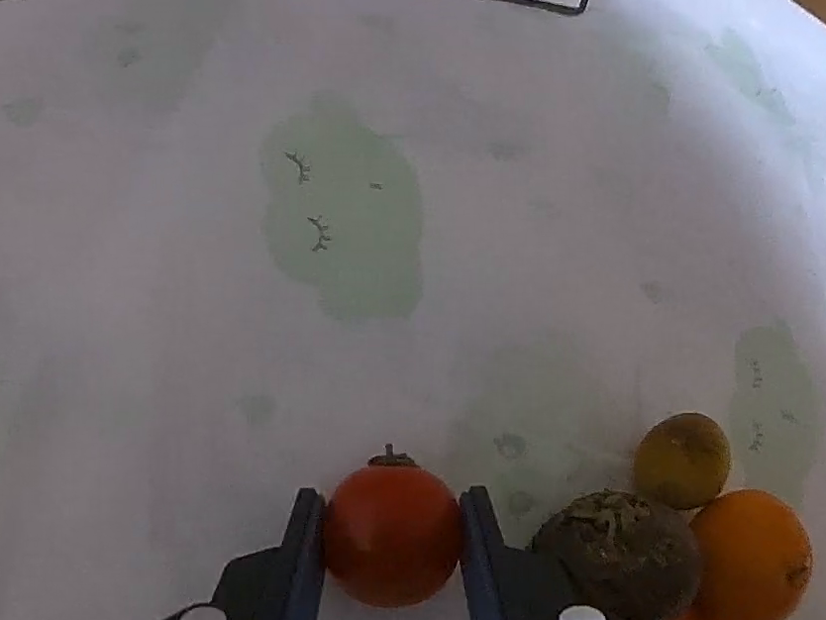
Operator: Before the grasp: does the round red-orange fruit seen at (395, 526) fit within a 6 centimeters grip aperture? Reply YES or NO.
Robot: YES
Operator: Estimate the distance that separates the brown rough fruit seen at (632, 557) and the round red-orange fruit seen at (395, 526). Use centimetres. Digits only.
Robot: 5.0
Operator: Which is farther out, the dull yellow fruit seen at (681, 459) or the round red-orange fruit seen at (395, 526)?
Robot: dull yellow fruit
